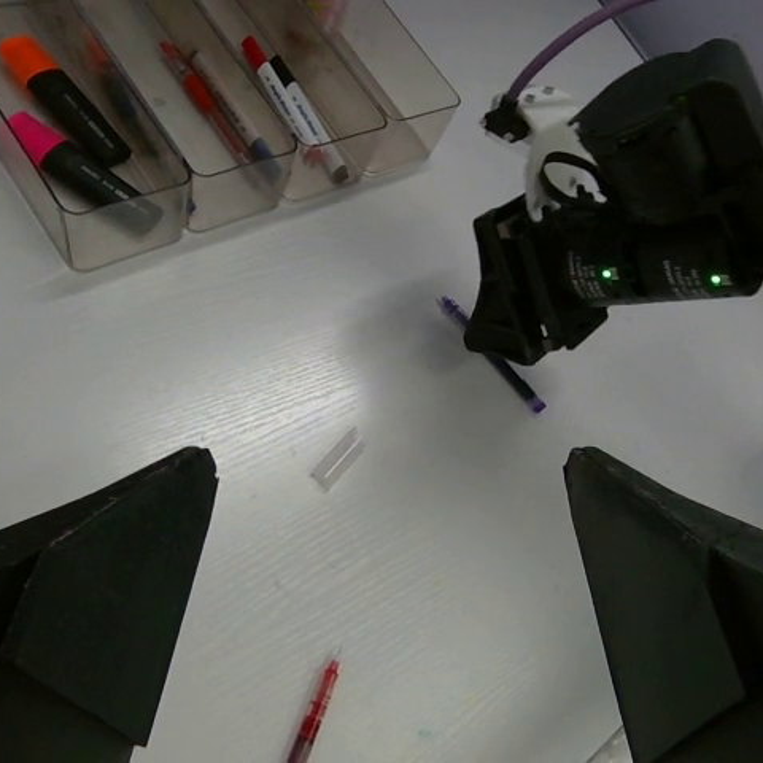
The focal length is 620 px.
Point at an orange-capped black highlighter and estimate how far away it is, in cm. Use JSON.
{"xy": [35, 70], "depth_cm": 41.1}
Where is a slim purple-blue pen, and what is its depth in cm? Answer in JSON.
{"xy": [445, 302], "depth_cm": 48.5}
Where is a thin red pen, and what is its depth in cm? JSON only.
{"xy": [310, 724], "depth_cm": 33.4}
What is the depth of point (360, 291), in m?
0.461
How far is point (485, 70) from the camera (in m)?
0.628
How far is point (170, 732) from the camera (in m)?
0.311
